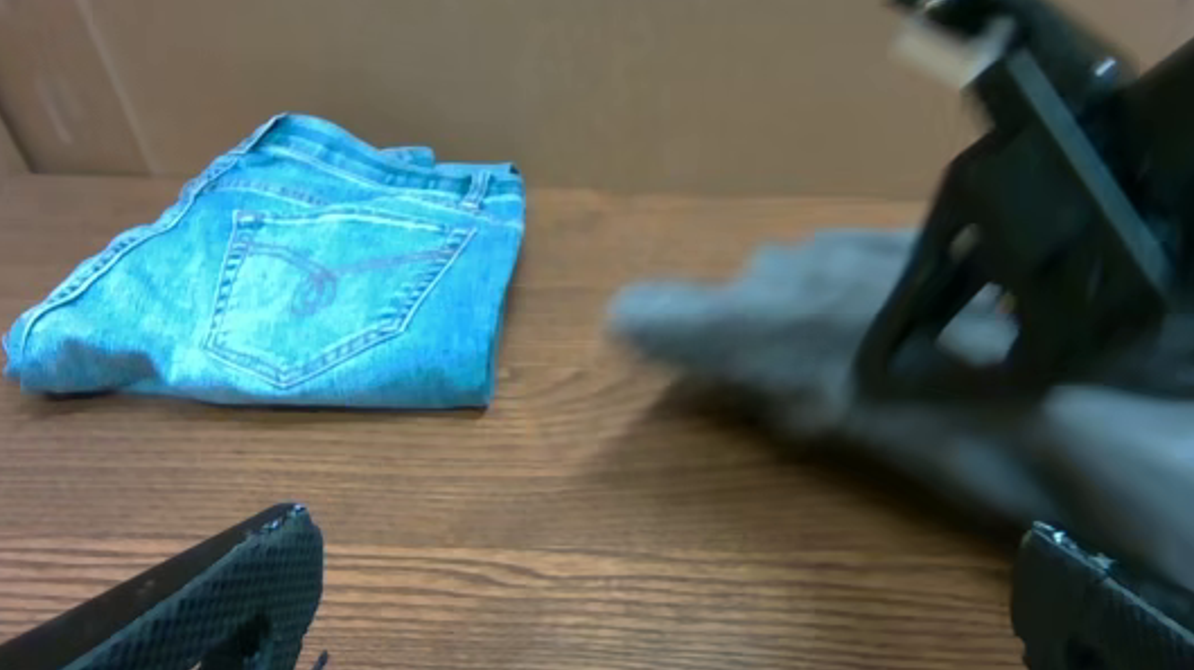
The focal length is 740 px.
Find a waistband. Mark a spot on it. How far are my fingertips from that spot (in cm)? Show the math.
Where the fingertips would meet: pixel (666, 548), depth ≈ 9.5 cm
Waistband: pixel (301, 136), depth ≈ 52.6 cm
Ahead = object depth - fingertip depth = 52.6 - 9.5 = 43.1 cm
Right of the fingertips ≈ -26.8 cm
Down from the fingertips ≈ -14.4 cm
Total distance = √(ahead² + right² + down²) = √(43.1² + (-26.8)² + (-14.4)²) = 52.8 cm
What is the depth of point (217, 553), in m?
0.076
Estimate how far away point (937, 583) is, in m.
0.290
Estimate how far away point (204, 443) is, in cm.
34.9
